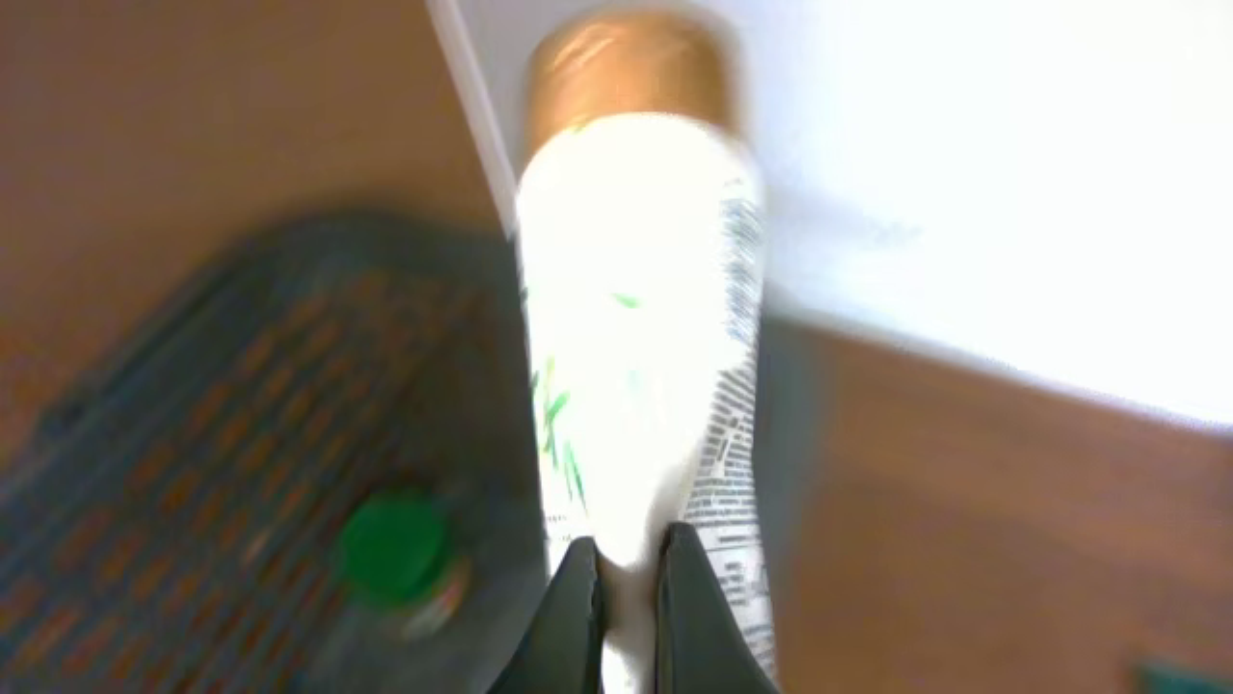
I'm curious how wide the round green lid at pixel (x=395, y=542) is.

2.6 inches.

